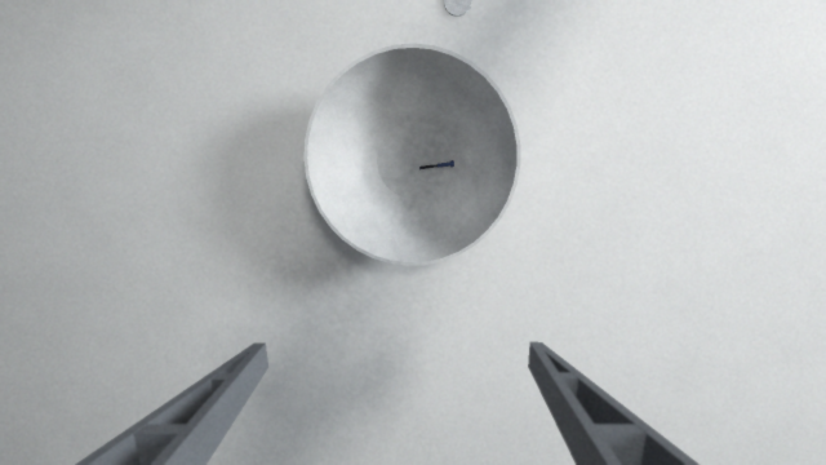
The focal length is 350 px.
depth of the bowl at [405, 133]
341mm

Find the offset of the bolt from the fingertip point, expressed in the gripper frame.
30mm to the right, 62mm up, 224mm forward

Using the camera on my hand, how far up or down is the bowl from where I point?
92mm up

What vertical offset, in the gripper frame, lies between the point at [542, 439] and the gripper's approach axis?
247mm down

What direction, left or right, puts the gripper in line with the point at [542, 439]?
Right

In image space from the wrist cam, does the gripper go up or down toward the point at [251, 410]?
Down

